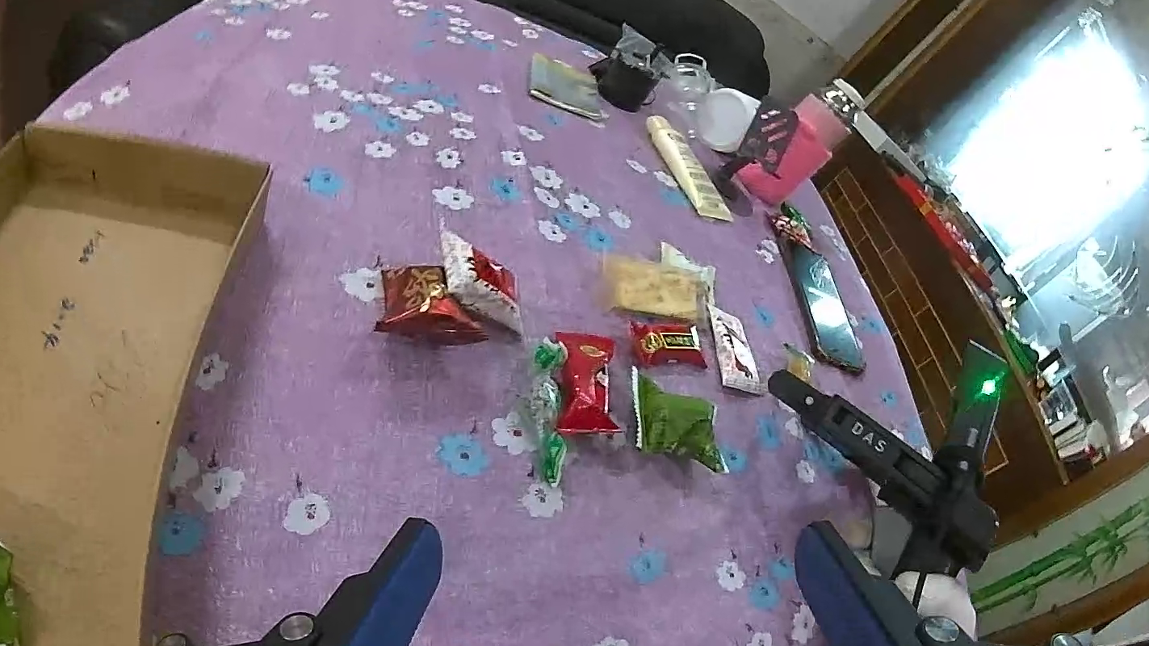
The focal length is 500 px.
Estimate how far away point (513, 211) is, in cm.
31.4
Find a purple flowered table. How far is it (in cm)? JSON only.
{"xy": [319, 347], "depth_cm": 19.8}
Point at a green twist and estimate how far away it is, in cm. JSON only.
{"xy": [543, 407], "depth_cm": 24.6}
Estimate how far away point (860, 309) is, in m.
0.533
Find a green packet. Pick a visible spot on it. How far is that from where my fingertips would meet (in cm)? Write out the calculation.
Where the fingertips would meet: pixel (617, 516), depth ≈ 13.1 cm
Green packet: pixel (673, 424), depth ≈ 26.1 cm
Forward = object depth - fingertip depth = 26.1 - 13.1 = 13.0 cm
Right of the fingertips ≈ 3.0 cm
Down from the fingertips ≈ -1.5 cm
Straight-line distance = √(forward² + right² + down²) = √(13.0² + 3.0² + (-1.5)²) = 13.4 cm
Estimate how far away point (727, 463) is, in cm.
30.0
